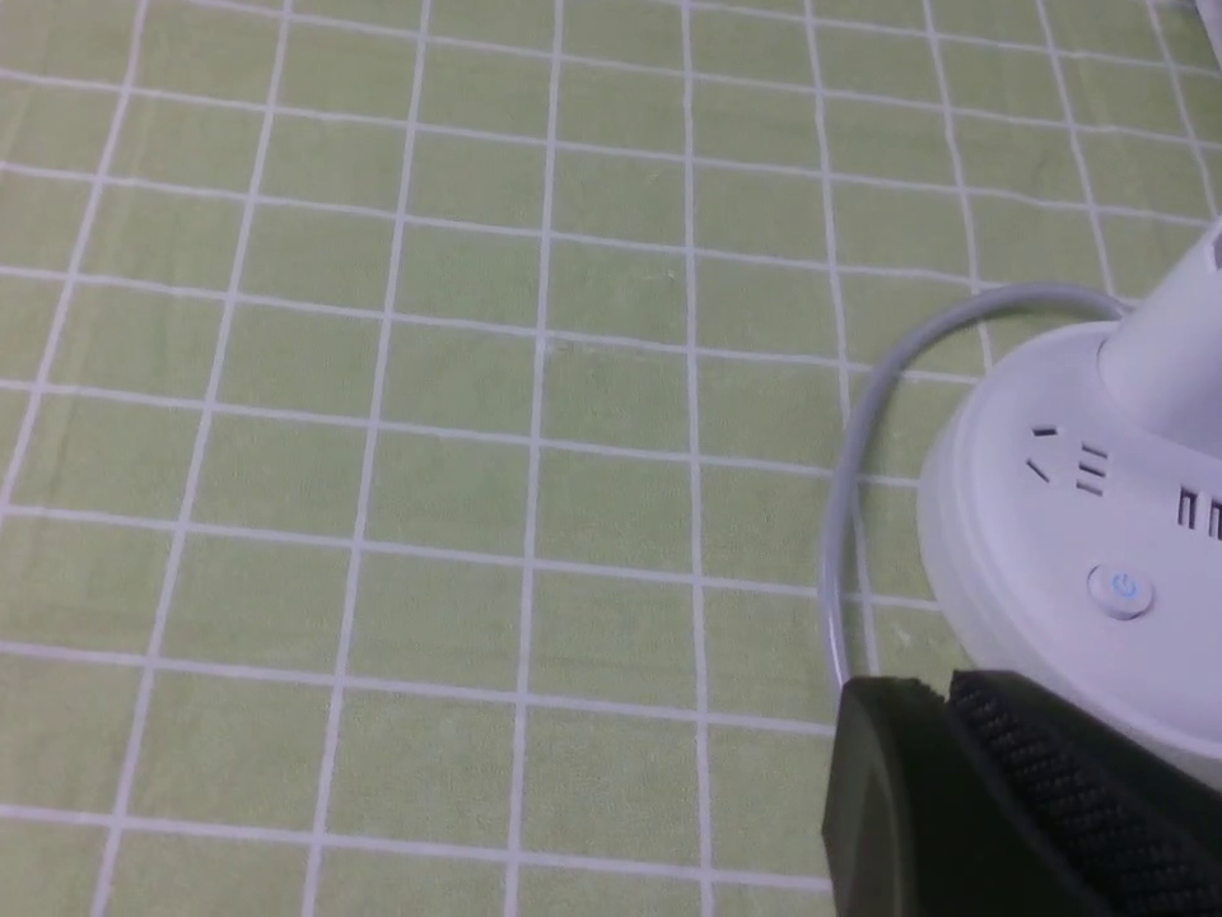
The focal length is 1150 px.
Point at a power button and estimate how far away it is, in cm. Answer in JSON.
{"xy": [1120, 590], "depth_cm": 29.4}
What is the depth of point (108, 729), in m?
0.286
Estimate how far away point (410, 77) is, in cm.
40.2
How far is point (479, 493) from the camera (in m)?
0.327
